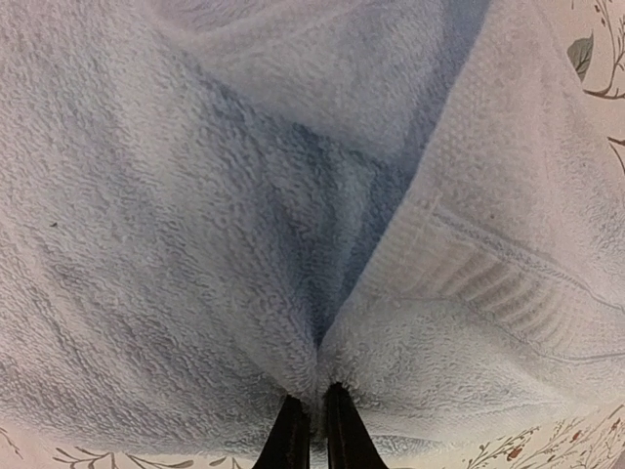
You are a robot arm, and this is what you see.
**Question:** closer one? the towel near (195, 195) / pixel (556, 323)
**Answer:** The towel near (195, 195)

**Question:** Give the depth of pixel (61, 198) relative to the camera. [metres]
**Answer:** 0.067 metres

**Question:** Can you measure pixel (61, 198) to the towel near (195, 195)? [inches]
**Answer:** 1.5 inches

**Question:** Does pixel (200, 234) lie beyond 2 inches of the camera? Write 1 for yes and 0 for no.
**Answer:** 1

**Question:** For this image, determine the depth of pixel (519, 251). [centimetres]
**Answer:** 9.7 centimetres

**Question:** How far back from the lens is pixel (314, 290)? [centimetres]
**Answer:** 8.5 centimetres

